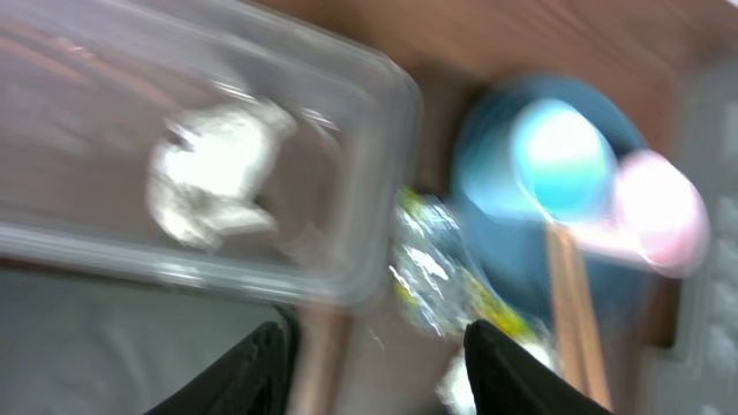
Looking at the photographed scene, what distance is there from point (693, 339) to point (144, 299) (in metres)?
0.462

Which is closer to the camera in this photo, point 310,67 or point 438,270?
point 310,67

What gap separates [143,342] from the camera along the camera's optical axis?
0.239m

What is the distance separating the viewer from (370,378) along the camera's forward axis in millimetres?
287

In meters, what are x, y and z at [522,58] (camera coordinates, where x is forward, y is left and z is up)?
(0.357, -0.145, 0.144)

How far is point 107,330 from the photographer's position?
234 millimetres

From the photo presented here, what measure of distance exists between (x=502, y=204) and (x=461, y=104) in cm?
10.3

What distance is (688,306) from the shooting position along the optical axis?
0.354 m

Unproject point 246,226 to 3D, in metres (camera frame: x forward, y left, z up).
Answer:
(0.262, 0.088, -0.013)

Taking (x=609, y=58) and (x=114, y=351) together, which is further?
(x=609, y=58)

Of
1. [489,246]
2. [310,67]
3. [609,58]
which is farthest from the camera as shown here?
[609,58]

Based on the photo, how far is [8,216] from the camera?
222 millimetres

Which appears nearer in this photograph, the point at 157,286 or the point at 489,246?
the point at 157,286

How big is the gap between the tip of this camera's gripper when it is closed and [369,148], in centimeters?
14.2

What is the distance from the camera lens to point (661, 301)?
37.9 centimetres

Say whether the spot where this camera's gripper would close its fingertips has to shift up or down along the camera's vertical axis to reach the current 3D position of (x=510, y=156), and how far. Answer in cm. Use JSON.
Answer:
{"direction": "up", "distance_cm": 6.7}

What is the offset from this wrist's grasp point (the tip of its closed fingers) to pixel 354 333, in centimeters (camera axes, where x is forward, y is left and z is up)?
(19.0, 1.2, -6.2)

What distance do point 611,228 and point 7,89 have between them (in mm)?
408

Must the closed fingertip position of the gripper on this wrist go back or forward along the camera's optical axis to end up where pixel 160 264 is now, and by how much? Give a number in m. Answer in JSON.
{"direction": "forward", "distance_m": 0.071}

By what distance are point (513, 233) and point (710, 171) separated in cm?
21.4

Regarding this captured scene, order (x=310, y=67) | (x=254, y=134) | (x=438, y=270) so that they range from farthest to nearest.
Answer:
(x=438, y=270), (x=254, y=134), (x=310, y=67)

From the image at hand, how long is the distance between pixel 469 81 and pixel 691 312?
0.303 metres

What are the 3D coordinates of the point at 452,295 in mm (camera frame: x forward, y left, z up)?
(298, -64, -69)

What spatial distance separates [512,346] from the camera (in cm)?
7.6

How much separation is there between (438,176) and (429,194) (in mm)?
18

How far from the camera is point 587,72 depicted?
383mm

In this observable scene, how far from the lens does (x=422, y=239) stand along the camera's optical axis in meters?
0.290
